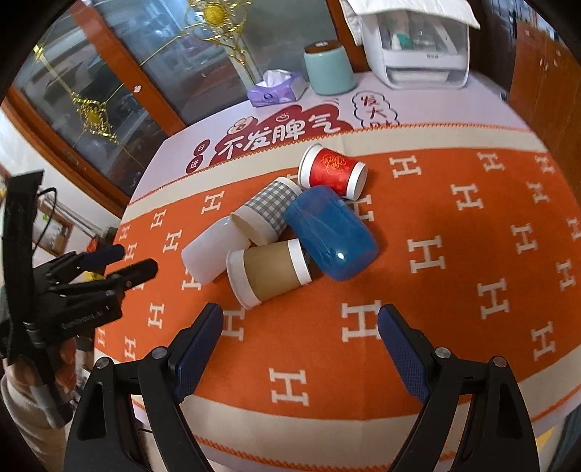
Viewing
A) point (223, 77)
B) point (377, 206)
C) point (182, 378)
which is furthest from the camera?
point (223, 77)

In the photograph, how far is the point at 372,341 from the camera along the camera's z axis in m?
0.227

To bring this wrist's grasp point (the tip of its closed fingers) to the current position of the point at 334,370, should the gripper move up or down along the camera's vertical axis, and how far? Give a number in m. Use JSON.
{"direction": "down", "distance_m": 0.101}

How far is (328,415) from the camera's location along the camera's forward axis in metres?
0.203

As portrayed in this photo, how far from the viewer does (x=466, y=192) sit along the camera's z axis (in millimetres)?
257

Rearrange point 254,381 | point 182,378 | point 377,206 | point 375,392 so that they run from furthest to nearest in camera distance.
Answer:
1. point 377,206
2. point 254,381
3. point 375,392
4. point 182,378

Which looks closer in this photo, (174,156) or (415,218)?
(415,218)

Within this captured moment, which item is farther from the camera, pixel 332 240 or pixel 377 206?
pixel 377 206

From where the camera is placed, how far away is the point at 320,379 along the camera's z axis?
22.6 centimetres

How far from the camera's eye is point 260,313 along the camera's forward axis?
11.09 inches

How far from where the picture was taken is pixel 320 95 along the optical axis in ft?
1.550

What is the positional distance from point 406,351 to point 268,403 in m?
0.223

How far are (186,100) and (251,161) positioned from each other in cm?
49.2

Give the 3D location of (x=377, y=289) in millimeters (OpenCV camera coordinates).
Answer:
(91, 48, 250)

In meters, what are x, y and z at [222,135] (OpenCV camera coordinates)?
(-0.212, -0.311, 0.523)

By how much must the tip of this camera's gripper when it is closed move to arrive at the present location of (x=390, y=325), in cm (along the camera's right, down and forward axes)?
(4.4, 0.2, -2.8)

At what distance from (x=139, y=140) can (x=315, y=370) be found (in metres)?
1.329

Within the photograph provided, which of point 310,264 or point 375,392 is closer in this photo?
point 375,392

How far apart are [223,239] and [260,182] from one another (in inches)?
5.76

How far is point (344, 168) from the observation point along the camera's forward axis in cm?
26.6

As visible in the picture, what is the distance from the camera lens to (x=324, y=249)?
23.8 cm

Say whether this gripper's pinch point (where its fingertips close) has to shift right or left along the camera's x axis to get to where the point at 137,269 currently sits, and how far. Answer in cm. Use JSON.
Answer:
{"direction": "left", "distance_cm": 13.8}

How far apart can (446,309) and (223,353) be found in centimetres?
29.4

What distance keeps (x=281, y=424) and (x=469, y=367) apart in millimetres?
242

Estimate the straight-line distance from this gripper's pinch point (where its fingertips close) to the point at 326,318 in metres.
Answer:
0.137

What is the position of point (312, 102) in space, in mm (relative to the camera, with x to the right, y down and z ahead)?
(32, -364, 466)

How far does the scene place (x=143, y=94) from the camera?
0.487 m
